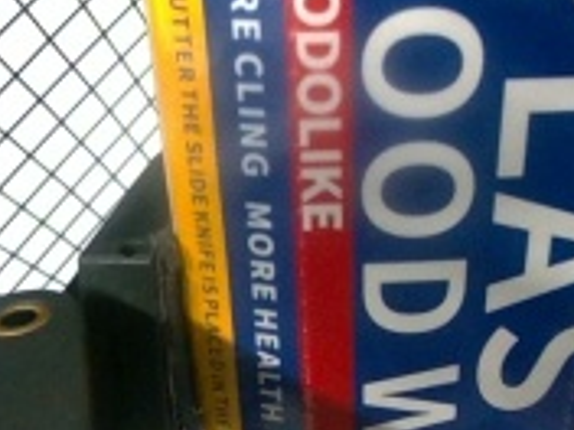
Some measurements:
For this image, determine the depth of the surface at (565,135). I need it in centimetres. Leave out the unit.
Answer:
5.7
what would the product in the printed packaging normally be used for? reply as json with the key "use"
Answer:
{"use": "wrapping and covering food"}
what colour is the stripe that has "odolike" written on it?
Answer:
that stripe is red.
In this picture, how far from the camera is the surface at (507,242)? I need it in centimetres. Leave out the unit.
Answer:
6.1
Let me know the depth of the box seen at (516,144). I need it in centimetres. Leave out the unit.
Answer:
5.8
Find out if the surface at (559,252) is farther than 3.3 centimeters from the camera
Answer:
Yes
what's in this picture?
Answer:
a close-up of a printed box with big sideways lettering, next to some dark gripper-like parts and a wire grid against a bright white background.
